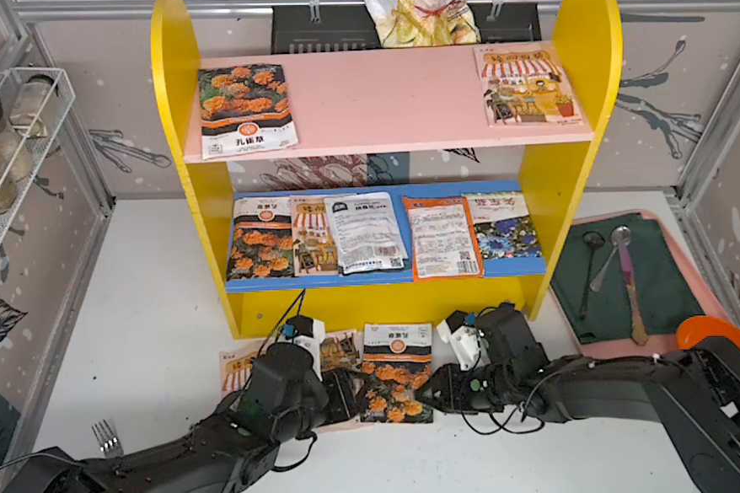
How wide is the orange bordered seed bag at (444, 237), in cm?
10.8
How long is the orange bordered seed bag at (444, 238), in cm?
15.5
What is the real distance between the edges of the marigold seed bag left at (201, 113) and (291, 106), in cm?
11.3
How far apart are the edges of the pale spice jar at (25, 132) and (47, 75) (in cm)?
11.4
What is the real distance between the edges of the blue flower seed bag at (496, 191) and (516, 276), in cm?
16.2
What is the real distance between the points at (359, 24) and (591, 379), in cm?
58.8
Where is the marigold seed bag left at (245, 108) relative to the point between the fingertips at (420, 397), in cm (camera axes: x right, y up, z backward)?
-23.5, 40.6, 16.9
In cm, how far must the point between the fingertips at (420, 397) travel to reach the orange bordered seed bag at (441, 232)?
26.0
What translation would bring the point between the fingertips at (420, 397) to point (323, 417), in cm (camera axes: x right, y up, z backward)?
-13.8, 1.5, 16.5
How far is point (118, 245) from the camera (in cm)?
118.5
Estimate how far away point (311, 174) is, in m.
1.260
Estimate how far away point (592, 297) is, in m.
1.062
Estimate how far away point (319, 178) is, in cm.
126.2
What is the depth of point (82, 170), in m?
1.202
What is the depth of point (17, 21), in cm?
95.1
